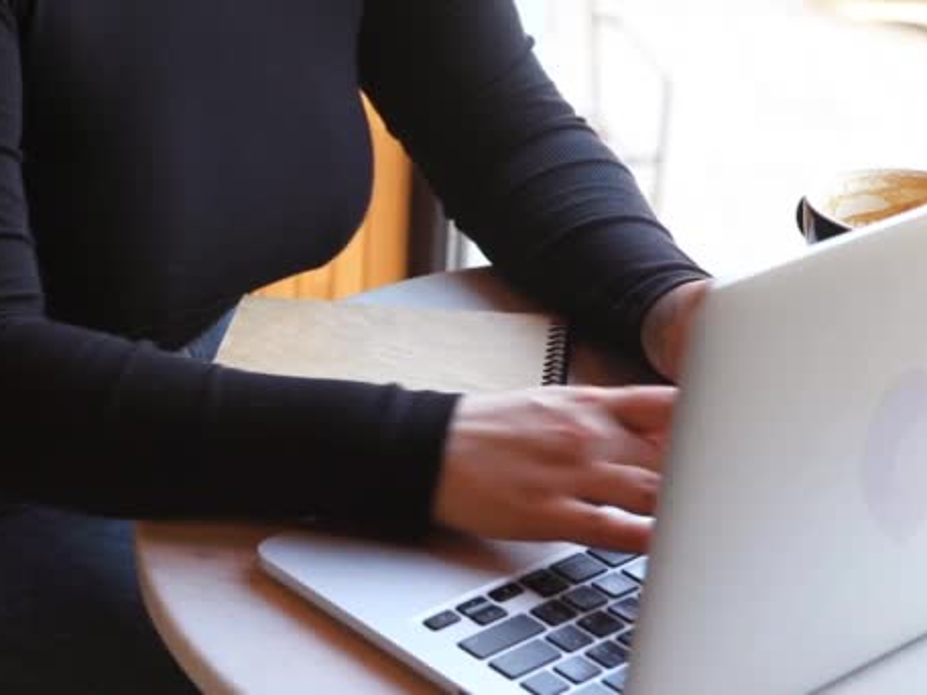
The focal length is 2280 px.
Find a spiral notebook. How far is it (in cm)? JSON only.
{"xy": [399, 346], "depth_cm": 133.4}
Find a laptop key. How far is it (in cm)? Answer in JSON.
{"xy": [501, 637], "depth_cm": 107.1}
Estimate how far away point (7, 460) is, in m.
1.187
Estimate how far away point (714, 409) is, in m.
0.916
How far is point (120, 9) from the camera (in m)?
1.292
